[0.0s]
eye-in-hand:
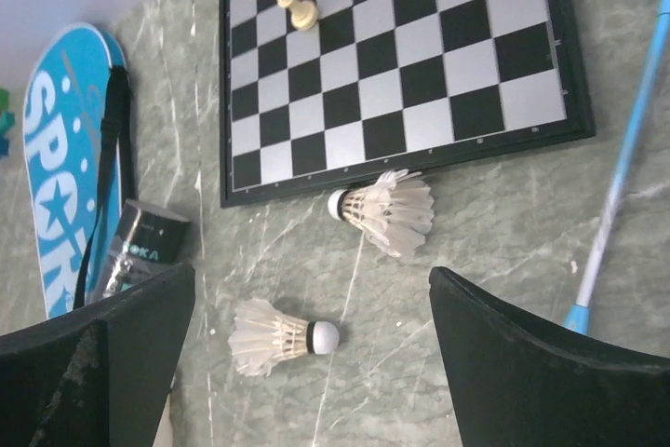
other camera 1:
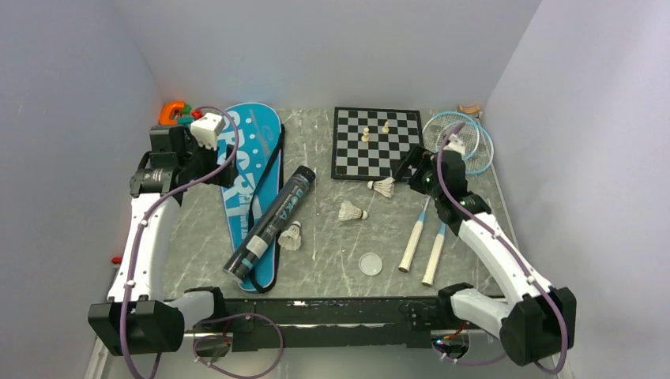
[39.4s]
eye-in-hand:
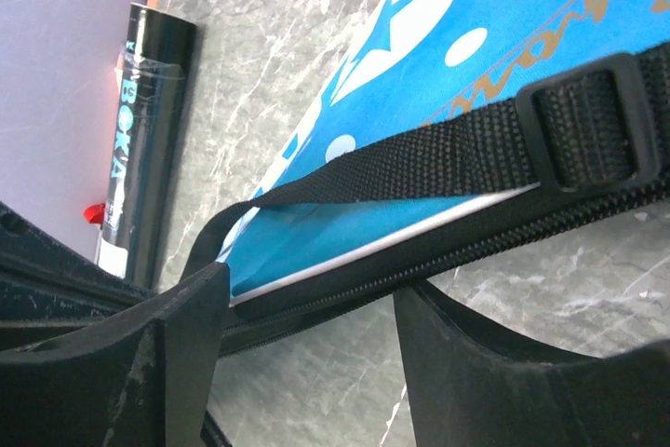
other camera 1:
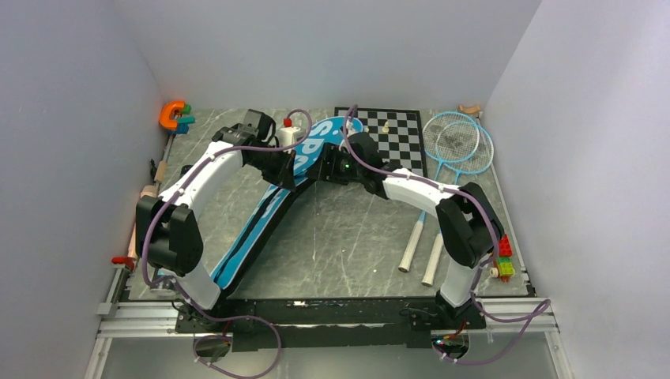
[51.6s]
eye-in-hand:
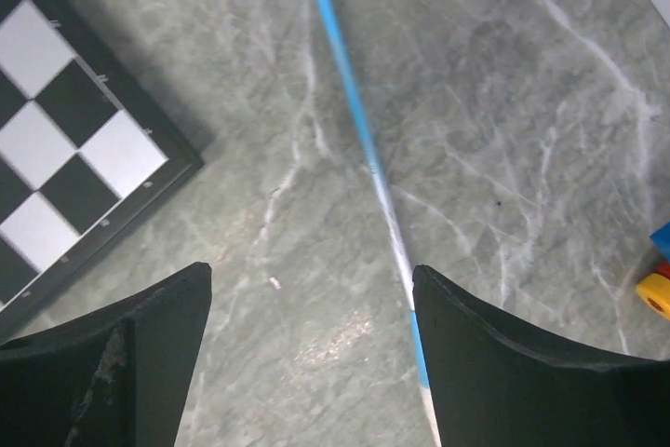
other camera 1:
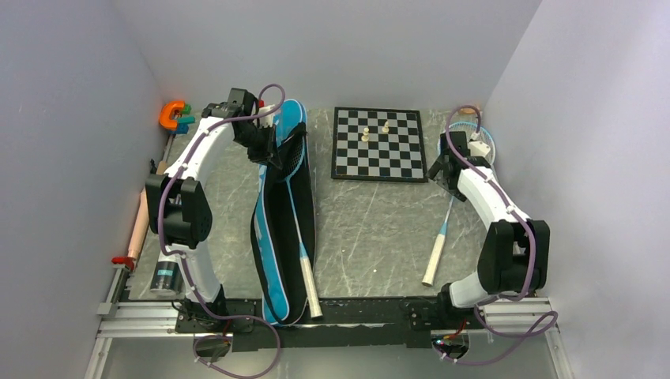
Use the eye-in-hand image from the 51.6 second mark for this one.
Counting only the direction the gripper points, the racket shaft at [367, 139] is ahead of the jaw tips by 10.6 cm.
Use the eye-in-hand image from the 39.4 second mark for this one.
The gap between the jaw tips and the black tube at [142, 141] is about 38.3 cm.
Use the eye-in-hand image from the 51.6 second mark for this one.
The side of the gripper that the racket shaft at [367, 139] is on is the right.
